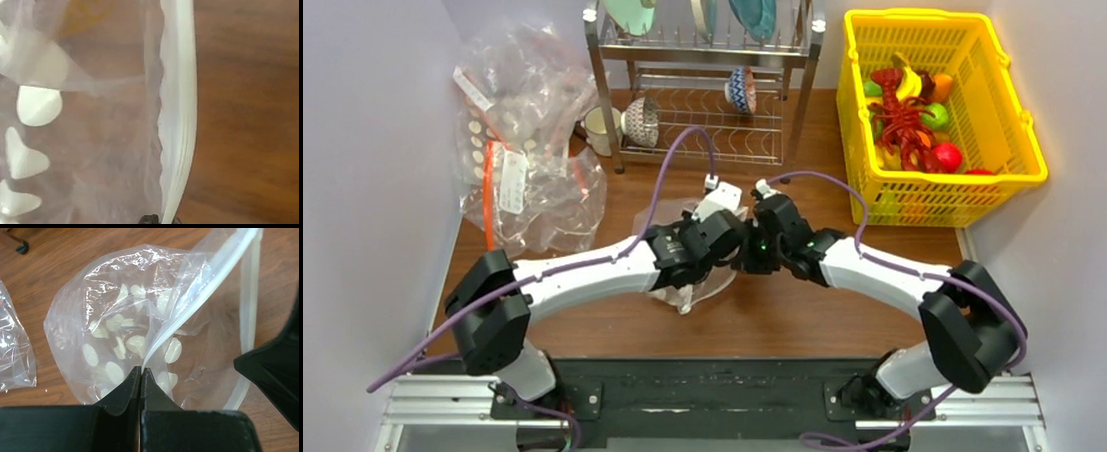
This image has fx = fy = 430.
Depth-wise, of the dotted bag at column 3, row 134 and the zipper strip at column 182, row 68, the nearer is the zipper strip.
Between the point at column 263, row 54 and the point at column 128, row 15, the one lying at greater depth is the point at column 128, row 15.
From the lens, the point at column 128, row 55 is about 206 mm away.
